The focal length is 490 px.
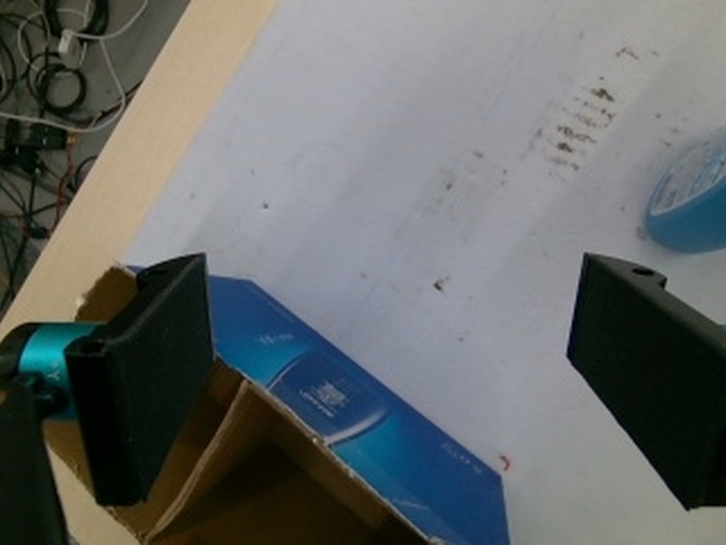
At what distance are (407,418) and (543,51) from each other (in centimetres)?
28.5

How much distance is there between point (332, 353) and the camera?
0.36 metres

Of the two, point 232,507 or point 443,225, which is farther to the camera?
point 443,225

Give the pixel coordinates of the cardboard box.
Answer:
(323, 453)

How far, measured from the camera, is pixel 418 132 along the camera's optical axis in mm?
384

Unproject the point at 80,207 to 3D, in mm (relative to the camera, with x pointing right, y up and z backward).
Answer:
(-273, 63, -467)

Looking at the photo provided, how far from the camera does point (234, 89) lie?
1.374ft

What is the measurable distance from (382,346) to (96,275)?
28.1 centimetres

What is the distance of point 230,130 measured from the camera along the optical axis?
418 mm

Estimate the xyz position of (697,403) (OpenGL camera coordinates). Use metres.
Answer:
(0.049, -0.019, -0.073)

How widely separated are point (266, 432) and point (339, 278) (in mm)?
130

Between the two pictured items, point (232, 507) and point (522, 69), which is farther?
point (522, 69)

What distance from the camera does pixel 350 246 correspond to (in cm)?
39.1

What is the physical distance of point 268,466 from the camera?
367 millimetres

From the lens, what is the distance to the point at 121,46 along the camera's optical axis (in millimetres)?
1253

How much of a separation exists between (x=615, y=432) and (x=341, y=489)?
203mm

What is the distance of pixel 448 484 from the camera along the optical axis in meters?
0.28

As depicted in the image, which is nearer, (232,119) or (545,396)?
(545,396)
